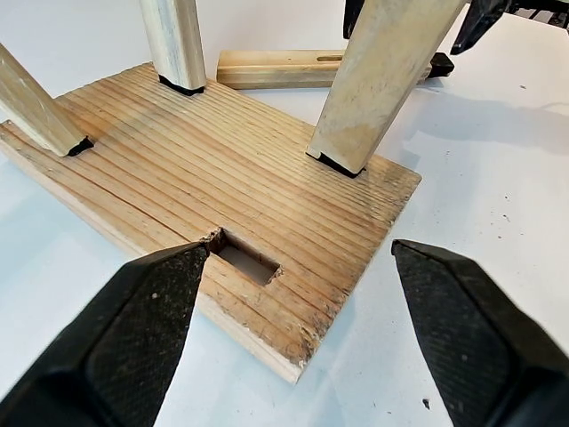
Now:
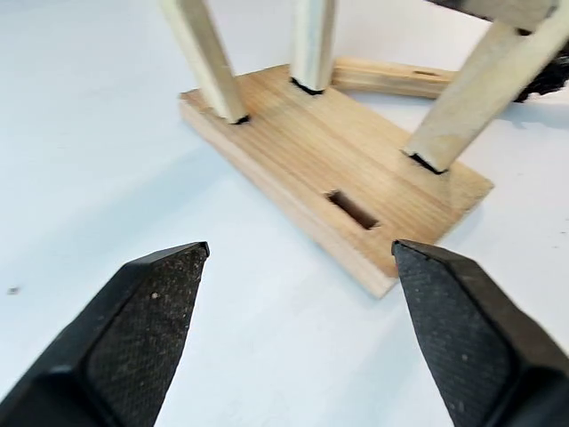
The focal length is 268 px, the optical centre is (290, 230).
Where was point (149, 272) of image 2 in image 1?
on the gripper
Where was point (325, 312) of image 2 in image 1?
[241, 400]
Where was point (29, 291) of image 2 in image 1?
out of view
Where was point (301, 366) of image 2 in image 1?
out of view
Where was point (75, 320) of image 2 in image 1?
on the gripper
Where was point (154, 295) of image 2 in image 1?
on the gripper
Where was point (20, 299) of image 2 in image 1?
out of view
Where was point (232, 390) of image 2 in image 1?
out of view
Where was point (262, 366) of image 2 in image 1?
out of view
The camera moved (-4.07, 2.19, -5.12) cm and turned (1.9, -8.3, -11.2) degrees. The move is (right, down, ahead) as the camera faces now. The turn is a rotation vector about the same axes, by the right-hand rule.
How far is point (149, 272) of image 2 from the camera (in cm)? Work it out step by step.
Match in image 1: it moves with the camera, so can't triangulate
Estimated depth ≈ 6.5 cm
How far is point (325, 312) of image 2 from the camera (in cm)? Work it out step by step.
Match in image 1: (241, 400)
Lens distortion: small
Corrected for the turn = (241, 400) rotated by (-1.9, 8.3, 11.2) degrees = (247, 399)
Disparity in y = 399 - 312 = 87 px
Pixels from centre = 399 - 230 = 169 px
Depth = (focal length × move down - pixels from centre × move ahead) / disparity = (268 × 2.19 - 169 × (-5.12)) / 87 = (586.92 - (-865.28)) / 87 = 1452.2 / 87 = 16.7 cm
